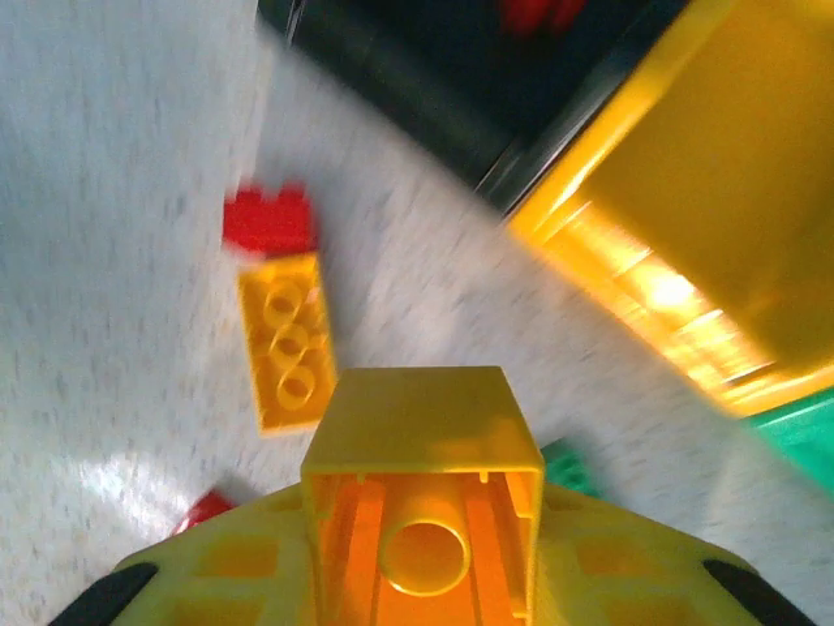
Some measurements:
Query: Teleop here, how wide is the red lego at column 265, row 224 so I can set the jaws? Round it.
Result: About 2 cm across.
